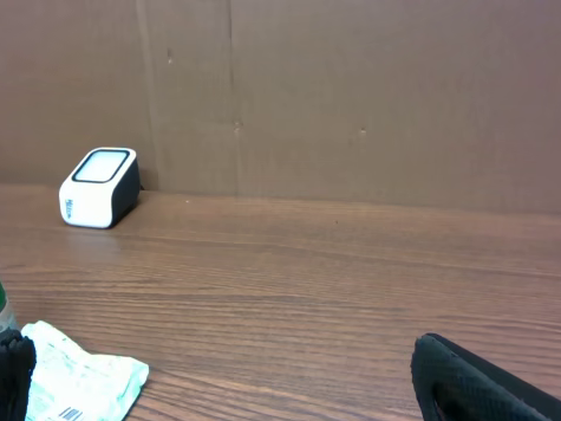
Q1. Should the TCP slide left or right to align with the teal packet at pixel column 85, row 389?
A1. left

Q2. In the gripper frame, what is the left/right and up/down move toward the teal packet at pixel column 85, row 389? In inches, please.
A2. 4.5 inches left and 7.0 inches down

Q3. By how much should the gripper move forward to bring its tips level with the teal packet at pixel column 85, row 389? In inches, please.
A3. 5.5 inches

